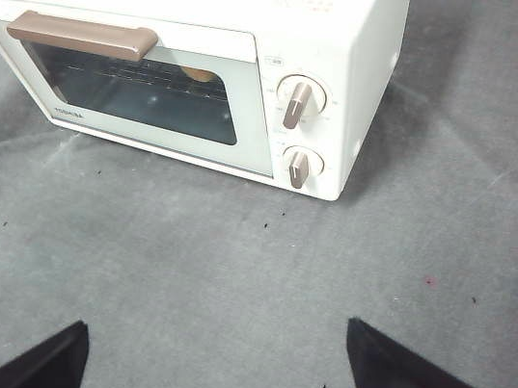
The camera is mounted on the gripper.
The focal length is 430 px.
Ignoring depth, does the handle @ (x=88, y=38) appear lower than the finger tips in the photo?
Nope
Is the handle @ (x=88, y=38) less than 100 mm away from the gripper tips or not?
Nope
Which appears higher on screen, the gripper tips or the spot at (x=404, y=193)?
The spot at (x=404, y=193)
